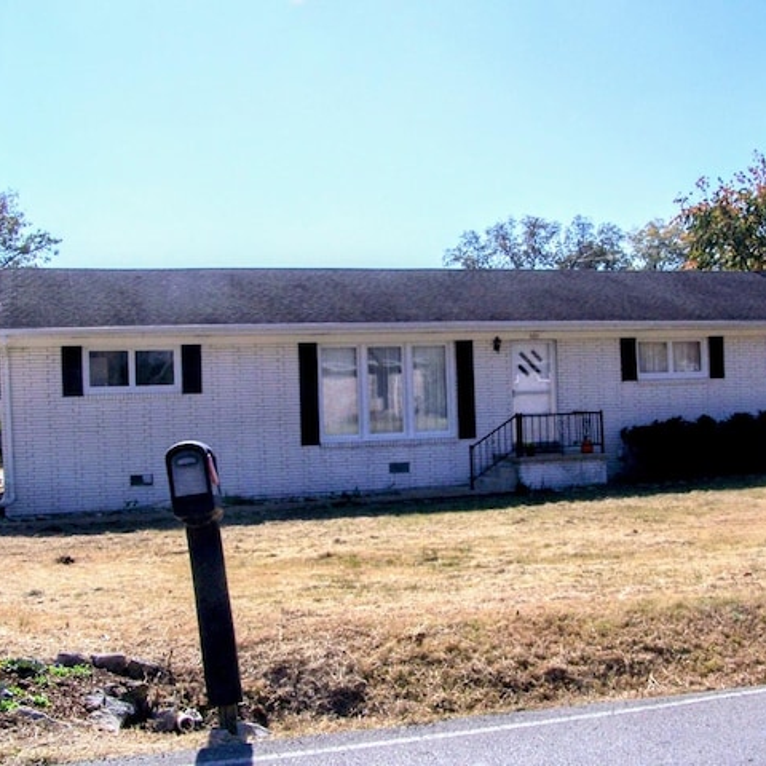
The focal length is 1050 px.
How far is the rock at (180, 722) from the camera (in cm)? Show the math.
Edge pixels: (150, 721), (203, 721)
Real size ≈ 29.3 cm
Size in the image = 203 − 150 = 53 px
Distance from the camera = focal length × real size / size in the image = 1050 × 29.3 / 53 = 580.5 cm
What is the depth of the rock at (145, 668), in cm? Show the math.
Edge pixels: (125, 668), (165, 674)
Real size ≈ 24.9 cm
Size in the image = √((165 − 125)² + (674 − 668)²) = 40 px
Distance from the camera = focal length × real size / size in the image = 1050 × 24.9 / 40 = 653.6 cm
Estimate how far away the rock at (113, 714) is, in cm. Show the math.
Edge pixels: (85, 697), (134, 715)
Real size ≈ 29.6 cm
Size in the image = √((134 − 85)² + (715 − 697)²) = 52 px
Distance from the camera = focal length × real size / size in the image = 1050 × 29.6 / 52 = 597.7 cm
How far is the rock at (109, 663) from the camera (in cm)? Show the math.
Edge pixels: (91, 655), (127, 666)
Real size ≈ 22.8 cm
Size in the image = √((127 − 91)² + (666 − 655)²) = 38 px
Distance from the camera = focal length × real size / size in the image = 1050 × 22.8 / 38 = 630.0 cm
